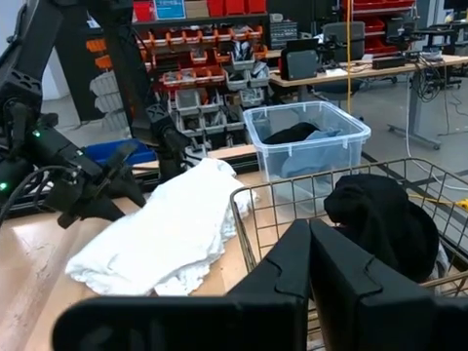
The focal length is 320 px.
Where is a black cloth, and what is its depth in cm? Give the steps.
Position in the image: (387, 224)
Opposite edges: (337, 185), (436, 254)
Span in the image = sqrt((436 - 337)^2 + (254 - 185)^2) = 121 px
Real span ≈ 12.5 cm
Distance = focal length * real span / span in the image = 320 * 12.5 / 121 = 33.1 cm
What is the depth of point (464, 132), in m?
3.205
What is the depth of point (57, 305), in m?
0.415
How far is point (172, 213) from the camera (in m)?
0.508
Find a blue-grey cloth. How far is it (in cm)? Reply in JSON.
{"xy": [311, 160], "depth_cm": 49.4}
